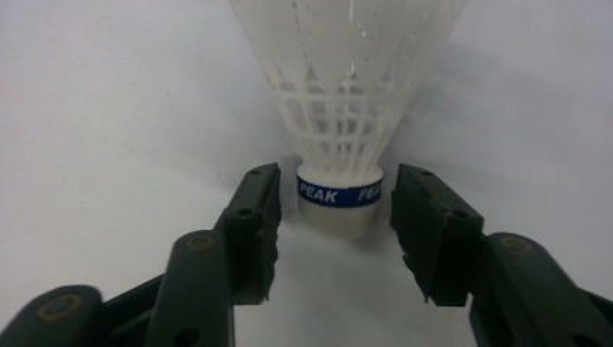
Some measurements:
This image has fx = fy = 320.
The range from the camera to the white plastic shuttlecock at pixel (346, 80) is 5.9 centimetres.
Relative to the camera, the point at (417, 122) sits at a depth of 10.8 centimetres.
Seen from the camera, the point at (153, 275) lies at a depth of 11.8 centimetres.
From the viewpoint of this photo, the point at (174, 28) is 10.6 centimetres away.
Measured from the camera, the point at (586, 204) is 11.0 centimetres away.
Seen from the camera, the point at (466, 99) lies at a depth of 10.6 centimetres.
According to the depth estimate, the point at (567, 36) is 10.3 centimetres from the camera.
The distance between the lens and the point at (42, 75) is 10.9 centimetres.
